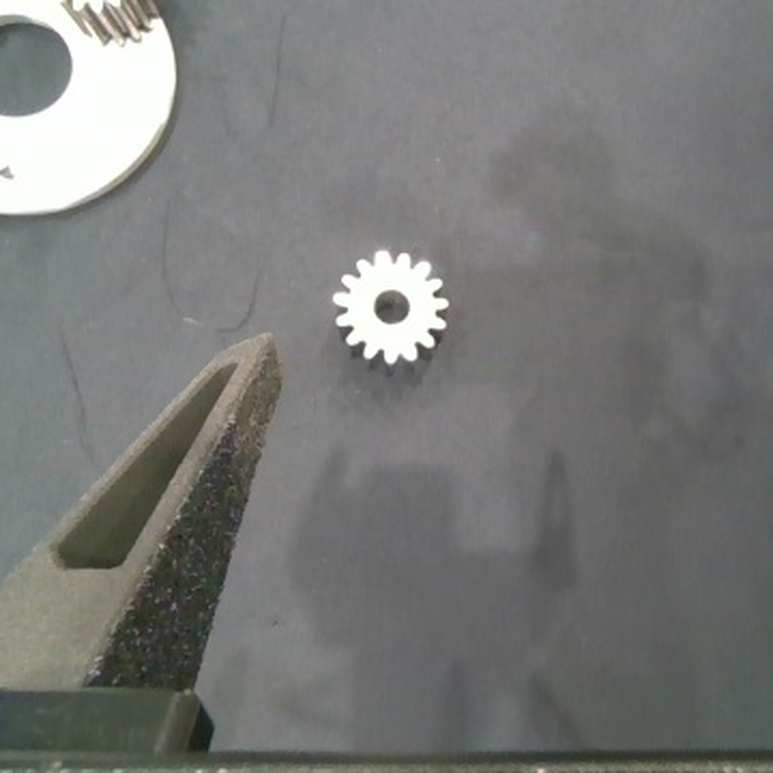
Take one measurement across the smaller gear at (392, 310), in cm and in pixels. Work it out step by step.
True size ≈ 4.7 cm
Endpoints: (369, 263), (416, 357)
Size in pixels = √((416 − 369)² + (357 − 263)²) = 105 px
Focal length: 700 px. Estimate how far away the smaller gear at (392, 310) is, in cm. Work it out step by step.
Depth = focal length × true size ÷ size in pixels = 700 × 4.7 ÷ 105 = 31.3 cm
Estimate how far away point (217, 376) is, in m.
0.11
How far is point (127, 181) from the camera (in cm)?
32.7
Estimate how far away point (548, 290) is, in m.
0.34
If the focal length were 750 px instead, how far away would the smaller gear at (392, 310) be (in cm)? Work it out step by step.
Depth = focal length × true size ÷ size in pixels = 750 × 4.7 ÷ 105 = 33.6 cm
